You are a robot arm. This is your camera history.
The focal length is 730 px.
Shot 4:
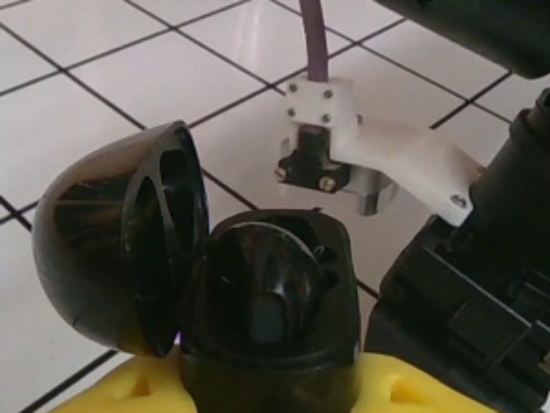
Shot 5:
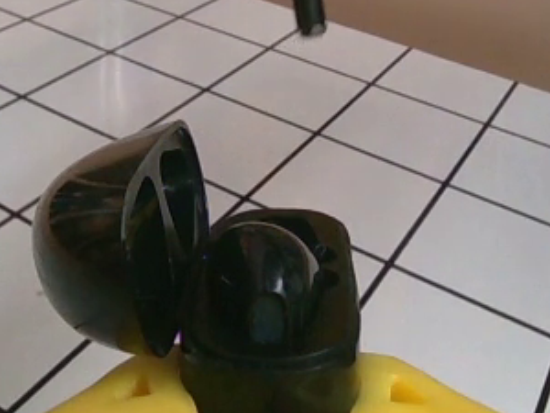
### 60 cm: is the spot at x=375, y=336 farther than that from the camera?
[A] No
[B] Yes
A

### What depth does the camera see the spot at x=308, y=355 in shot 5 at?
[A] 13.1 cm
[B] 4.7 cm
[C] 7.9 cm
C

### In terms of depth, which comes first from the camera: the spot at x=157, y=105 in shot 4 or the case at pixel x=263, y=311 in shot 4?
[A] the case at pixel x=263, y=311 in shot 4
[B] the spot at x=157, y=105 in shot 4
A

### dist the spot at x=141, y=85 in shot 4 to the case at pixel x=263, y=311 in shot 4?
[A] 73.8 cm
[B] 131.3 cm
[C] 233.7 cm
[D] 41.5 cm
D

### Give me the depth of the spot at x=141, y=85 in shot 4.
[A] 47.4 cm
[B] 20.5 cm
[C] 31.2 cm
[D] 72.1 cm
A

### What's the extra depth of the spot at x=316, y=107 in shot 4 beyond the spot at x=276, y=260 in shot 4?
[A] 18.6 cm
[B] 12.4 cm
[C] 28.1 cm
A

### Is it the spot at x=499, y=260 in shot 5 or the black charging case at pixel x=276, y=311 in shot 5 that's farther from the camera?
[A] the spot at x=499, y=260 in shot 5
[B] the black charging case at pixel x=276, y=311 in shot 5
A

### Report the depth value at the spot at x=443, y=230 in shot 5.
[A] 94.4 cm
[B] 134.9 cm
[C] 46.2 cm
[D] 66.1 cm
C

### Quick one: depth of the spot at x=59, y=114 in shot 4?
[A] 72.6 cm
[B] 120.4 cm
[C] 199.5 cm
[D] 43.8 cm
D

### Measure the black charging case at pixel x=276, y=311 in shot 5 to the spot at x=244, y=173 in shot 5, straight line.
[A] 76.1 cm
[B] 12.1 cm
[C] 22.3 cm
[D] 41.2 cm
D

